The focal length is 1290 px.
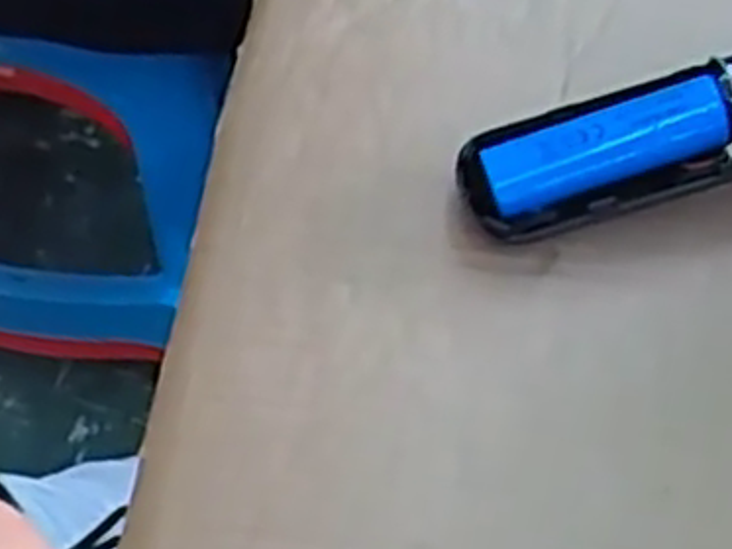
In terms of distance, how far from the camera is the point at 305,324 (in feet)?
1.243

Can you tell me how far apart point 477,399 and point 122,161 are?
106.3 centimetres

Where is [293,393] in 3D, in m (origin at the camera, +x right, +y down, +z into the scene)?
(-0.021, 0.034, 0.369)

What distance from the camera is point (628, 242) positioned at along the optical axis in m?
0.395

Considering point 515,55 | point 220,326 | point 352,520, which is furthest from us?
point 515,55

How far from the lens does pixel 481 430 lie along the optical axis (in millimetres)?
359

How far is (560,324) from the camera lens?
0.380 metres

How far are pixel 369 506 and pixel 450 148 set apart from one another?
0.398ft

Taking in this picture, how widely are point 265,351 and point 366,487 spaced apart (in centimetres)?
5.2

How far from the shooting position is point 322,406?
1.199 feet

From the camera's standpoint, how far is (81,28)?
0.747 m

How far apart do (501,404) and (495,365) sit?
0.042 ft

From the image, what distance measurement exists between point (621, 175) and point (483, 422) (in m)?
0.086

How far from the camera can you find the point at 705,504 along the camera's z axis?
34.4 centimetres

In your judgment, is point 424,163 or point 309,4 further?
point 309,4

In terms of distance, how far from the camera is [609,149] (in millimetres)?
378

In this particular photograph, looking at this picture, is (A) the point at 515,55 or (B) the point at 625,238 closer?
(B) the point at 625,238

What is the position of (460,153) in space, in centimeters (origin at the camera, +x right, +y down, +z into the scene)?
(2.9, -3.7, 39.9)

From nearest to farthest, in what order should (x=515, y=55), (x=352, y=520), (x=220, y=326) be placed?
(x=352, y=520)
(x=220, y=326)
(x=515, y=55)

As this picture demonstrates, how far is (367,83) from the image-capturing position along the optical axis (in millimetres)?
424

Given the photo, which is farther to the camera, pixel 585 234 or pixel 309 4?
pixel 309 4

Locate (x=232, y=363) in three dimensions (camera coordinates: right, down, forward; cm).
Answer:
(-3.8, 2.6, 37.4)

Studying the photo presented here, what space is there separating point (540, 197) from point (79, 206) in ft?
3.286
